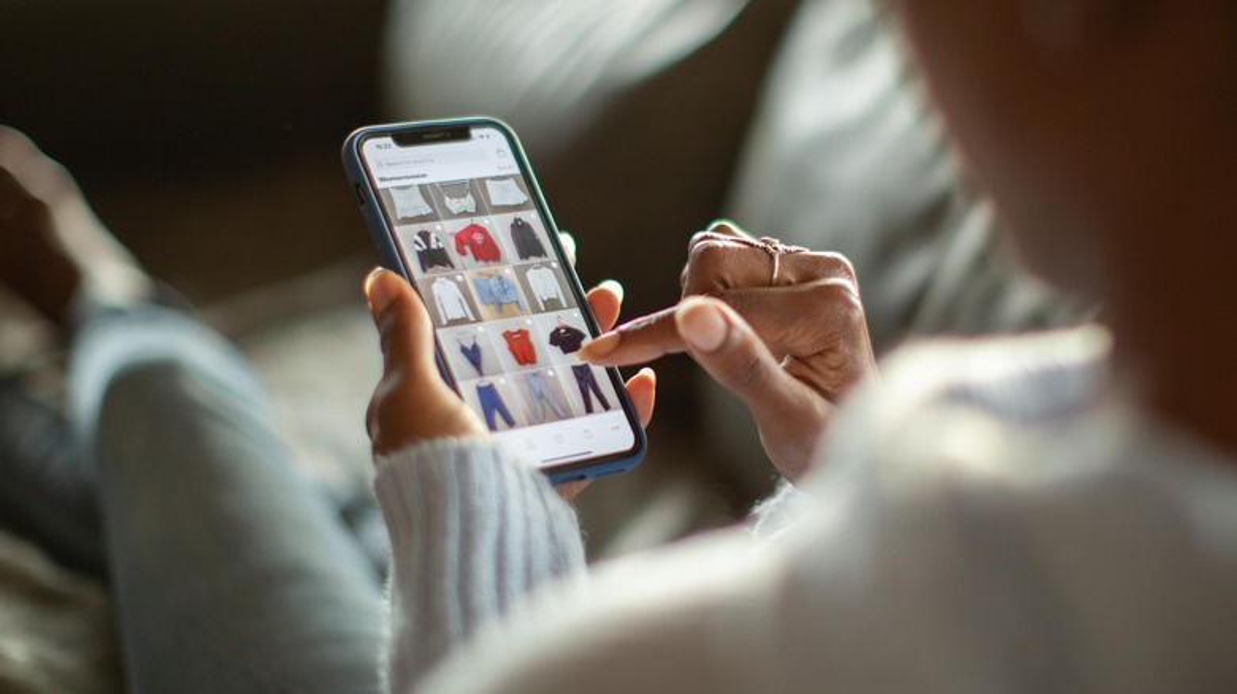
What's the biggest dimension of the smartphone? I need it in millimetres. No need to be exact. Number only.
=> 143
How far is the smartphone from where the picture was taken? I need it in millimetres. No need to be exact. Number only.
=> 699
